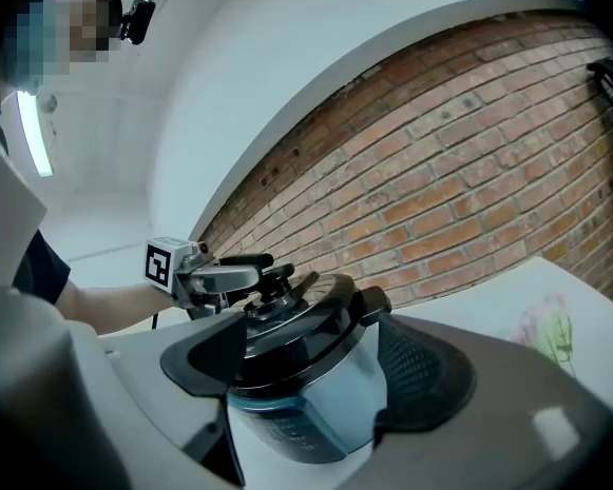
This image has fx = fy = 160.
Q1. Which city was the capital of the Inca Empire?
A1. Cusco was the capital of the Inca Empire.

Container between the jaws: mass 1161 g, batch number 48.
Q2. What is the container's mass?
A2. 1161 g

Q3. Which sits in front relative to the camera, the spot at (408, 172) or the spot at (167, 289)?
A3. The spot at (167, 289)

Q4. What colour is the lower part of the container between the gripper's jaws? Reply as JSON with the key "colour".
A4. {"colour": "light blue"}

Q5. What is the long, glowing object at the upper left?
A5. It is a ceiling light.

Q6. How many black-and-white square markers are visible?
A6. There is one black-and-white square marker visible.

Q7. Which is further into the scene, the spot at (383, 180) or the lid at (306, 298)?
A7. The spot at (383, 180)

